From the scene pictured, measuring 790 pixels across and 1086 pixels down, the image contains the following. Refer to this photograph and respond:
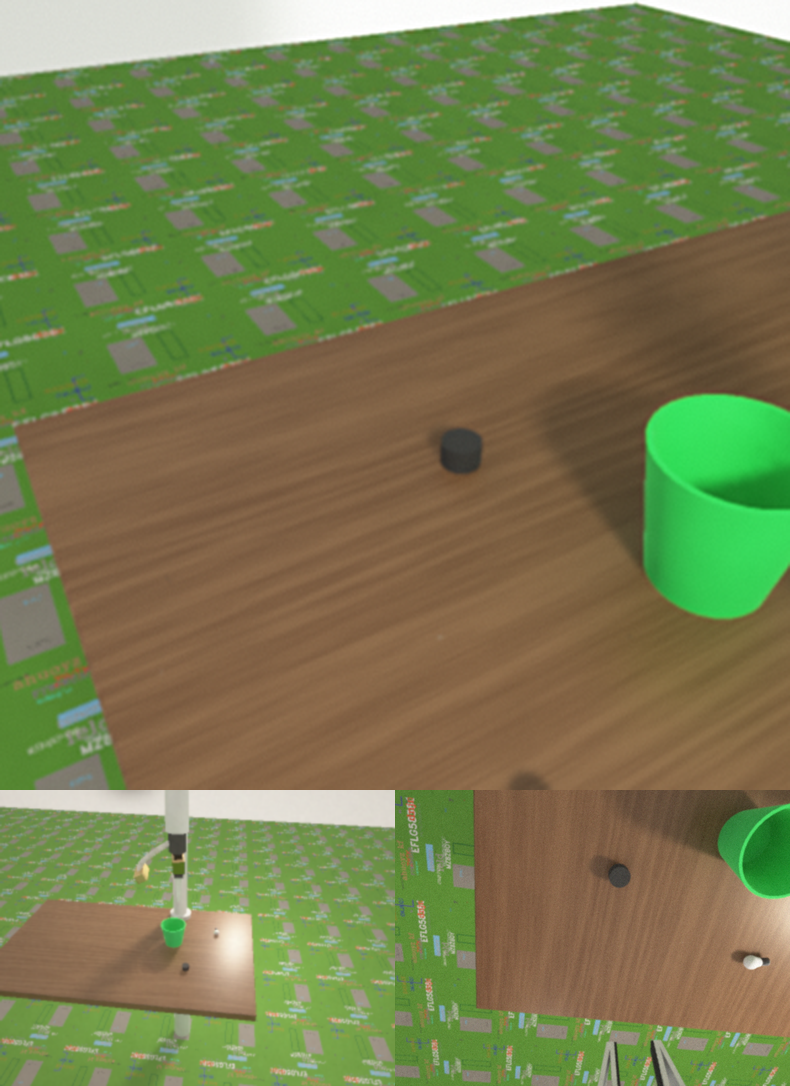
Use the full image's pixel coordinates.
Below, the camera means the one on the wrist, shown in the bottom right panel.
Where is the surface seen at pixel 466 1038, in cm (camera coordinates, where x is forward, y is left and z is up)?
(158.7, 64.9, -51.9)

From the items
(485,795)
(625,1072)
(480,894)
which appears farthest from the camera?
(625,1072)

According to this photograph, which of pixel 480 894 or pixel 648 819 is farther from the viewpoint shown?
pixel 480 894

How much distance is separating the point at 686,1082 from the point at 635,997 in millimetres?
1622

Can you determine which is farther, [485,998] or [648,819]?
[485,998]

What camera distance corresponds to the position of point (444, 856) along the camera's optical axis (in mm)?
1160

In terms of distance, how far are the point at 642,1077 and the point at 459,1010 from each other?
1.077 metres

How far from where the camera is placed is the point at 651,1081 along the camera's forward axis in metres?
1.804

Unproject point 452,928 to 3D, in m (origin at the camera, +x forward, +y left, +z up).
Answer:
(1.296, 0.587, 0.043)

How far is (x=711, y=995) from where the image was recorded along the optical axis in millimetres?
483

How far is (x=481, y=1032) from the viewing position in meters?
1.573

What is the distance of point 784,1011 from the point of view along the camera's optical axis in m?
0.505

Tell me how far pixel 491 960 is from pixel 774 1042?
70.34 inches

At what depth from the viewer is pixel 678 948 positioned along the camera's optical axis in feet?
1.446

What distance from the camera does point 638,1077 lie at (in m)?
1.781

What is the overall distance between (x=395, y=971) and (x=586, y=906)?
1328 mm

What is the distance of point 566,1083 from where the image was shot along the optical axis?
5.837 feet
